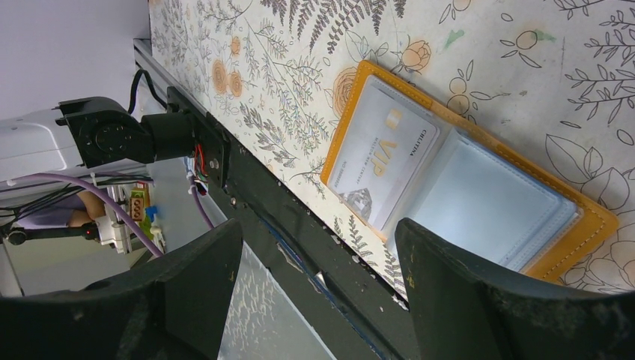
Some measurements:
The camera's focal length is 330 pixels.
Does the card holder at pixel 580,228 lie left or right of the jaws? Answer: right
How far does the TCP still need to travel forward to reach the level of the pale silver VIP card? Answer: ~6.9 centimeters
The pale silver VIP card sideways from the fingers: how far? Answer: 4.4 centimeters right
